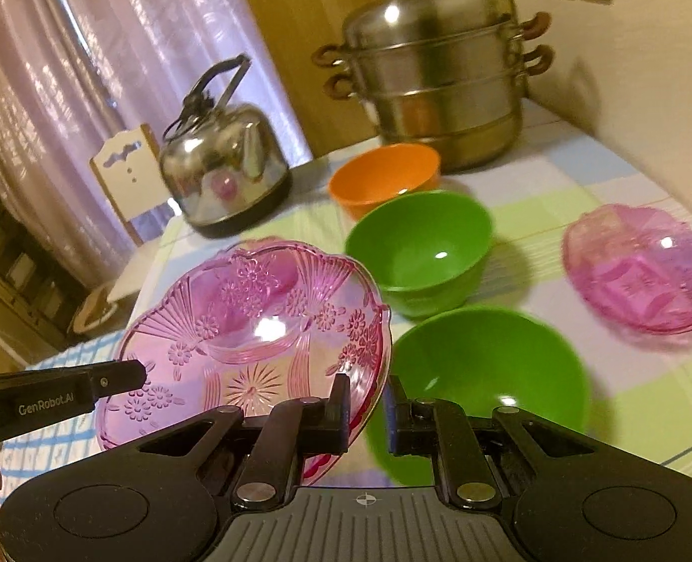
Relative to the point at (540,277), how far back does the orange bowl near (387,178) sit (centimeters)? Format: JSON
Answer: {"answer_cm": 16.7}
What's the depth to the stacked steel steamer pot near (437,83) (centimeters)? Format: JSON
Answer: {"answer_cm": 45.5}
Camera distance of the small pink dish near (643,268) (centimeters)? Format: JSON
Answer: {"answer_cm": 30.3}
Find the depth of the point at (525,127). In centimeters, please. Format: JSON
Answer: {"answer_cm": 60.1}
